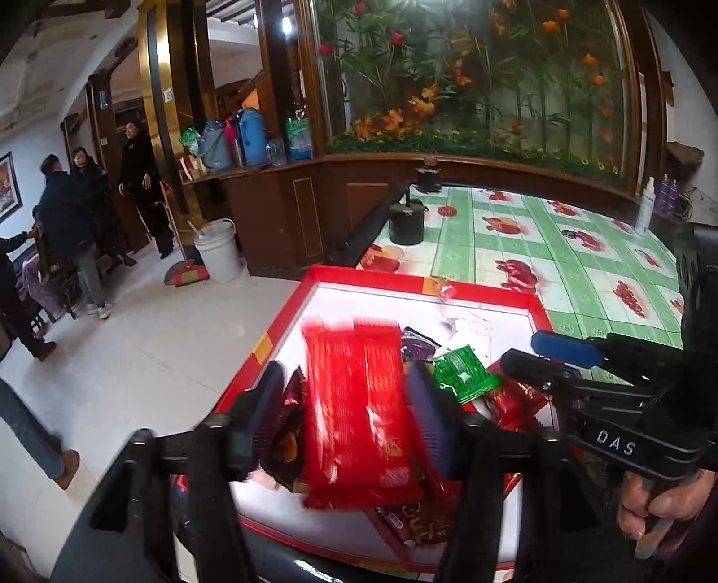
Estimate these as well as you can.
### How far from the white floor near (172, 336) is point (279, 115) in meters?
1.412 metres

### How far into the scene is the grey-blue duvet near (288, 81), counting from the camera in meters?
I can't see the grey-blue duvet here.

